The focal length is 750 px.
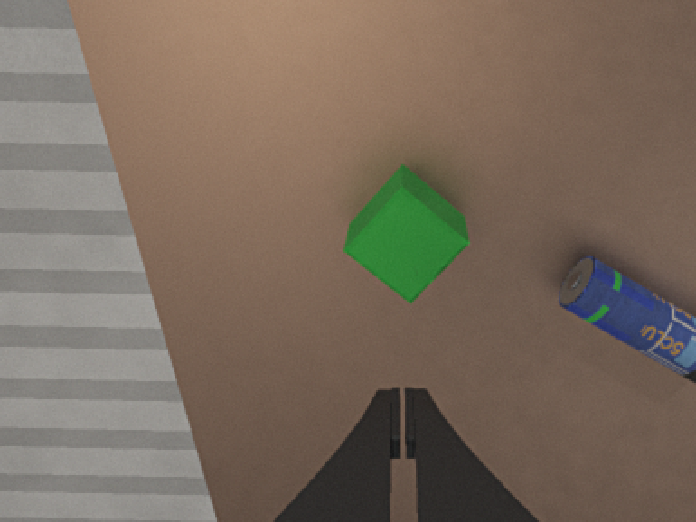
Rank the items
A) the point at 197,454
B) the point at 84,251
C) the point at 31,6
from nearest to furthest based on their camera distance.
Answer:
the point at 31,6 → the point at 84,251 → the point at 197,454

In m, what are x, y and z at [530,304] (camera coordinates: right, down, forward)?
(0.069, 0.016, 0.280)

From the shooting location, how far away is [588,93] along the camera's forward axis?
0.249 m

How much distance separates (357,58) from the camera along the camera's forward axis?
0.823 ft

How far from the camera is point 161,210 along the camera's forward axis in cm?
27.7

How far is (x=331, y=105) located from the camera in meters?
0.257

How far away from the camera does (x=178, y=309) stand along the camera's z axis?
0.292 metres

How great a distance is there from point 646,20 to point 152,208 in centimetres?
18.0

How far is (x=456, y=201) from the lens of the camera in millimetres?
267

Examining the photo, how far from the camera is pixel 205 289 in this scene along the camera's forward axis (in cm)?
28.8

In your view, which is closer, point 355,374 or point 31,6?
point 31,6

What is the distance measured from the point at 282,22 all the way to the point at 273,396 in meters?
0.143

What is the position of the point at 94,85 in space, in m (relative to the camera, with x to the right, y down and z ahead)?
(-0.084, -0.058, 0.261)

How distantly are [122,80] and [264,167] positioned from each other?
0.178ft

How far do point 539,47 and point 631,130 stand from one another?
0.043 metres

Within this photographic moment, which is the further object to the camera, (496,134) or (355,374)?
(355,374)

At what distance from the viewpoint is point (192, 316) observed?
293 millimetres
